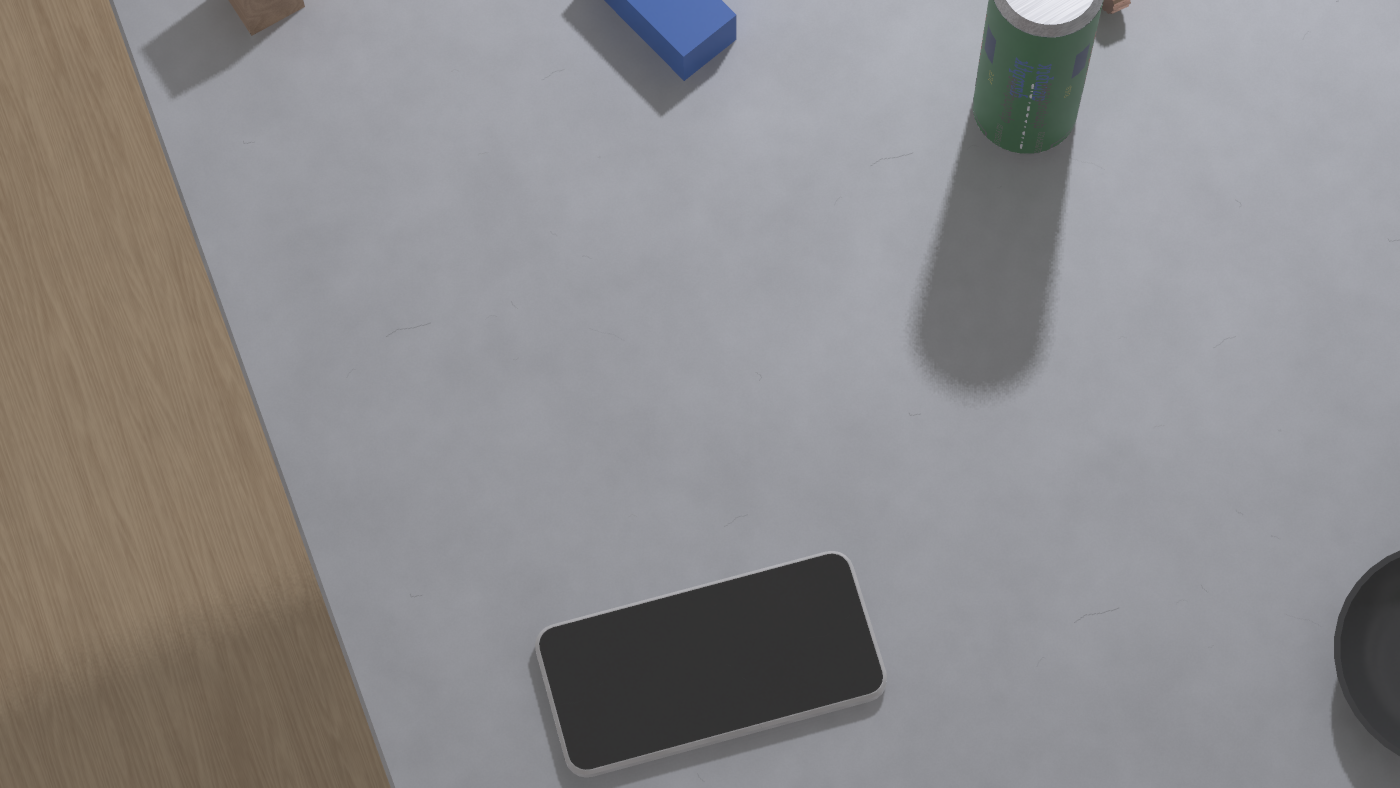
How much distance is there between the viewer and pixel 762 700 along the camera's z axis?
1.529m

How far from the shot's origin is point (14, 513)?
2393 mm

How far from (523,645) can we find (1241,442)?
0.361 metres

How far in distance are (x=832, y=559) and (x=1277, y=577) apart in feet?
0.697

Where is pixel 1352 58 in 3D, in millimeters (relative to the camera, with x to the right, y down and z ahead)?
(331, -170, 1659)

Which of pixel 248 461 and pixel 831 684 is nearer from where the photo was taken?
pixel 831 684

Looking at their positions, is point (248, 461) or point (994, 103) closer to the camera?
point (994, 103)

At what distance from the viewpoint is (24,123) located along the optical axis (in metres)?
2.510

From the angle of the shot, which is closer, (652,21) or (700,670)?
(700,670)

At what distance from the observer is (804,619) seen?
1.543m

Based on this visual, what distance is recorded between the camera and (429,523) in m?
1.571

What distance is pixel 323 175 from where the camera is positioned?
1639 mm

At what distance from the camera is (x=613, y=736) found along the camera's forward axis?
1.523 m

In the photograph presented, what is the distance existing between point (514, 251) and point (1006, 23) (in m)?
0.274

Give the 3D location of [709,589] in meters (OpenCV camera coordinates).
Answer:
(0.004, 0.093, 1.549)

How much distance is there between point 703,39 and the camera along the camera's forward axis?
1.636 metres

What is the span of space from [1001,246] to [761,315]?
4.92 inches
